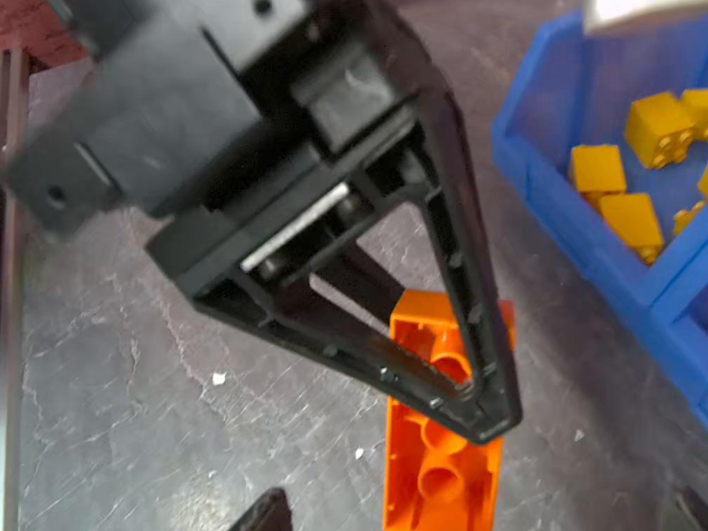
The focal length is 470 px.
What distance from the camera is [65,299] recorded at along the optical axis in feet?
1.281

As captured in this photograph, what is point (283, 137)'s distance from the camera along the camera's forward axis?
0.305ft

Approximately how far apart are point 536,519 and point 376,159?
0.705 feet

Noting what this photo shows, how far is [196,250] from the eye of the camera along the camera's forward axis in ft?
0.346

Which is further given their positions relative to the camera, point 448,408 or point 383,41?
point 448,408

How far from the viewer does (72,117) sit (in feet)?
0.284

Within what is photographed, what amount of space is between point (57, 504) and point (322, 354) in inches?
10.43

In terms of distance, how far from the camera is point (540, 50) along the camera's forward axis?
262 mm

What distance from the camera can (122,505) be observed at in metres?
0.298

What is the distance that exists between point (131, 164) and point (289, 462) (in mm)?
228

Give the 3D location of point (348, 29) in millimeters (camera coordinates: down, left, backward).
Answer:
(-38, 0, -83)

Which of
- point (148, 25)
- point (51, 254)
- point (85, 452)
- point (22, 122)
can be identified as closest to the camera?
point (148, 25)

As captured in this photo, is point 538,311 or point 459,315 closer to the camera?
point 459,315

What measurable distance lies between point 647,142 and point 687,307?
160mm

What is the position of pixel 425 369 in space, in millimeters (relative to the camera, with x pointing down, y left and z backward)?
(24, -19, -119)

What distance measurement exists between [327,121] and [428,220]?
2.6 centimetres

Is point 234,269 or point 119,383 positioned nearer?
point 234,269

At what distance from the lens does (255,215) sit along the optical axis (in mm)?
99

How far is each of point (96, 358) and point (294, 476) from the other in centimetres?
16.0

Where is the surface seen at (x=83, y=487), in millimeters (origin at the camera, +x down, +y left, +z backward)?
(114, 142, -310)

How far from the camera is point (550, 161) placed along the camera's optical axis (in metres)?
0.326

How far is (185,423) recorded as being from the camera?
313mm

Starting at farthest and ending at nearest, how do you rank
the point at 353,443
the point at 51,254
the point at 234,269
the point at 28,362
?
the point at 51,254 → the point at 28,362 → the point at 353,443 → the point at 234,269
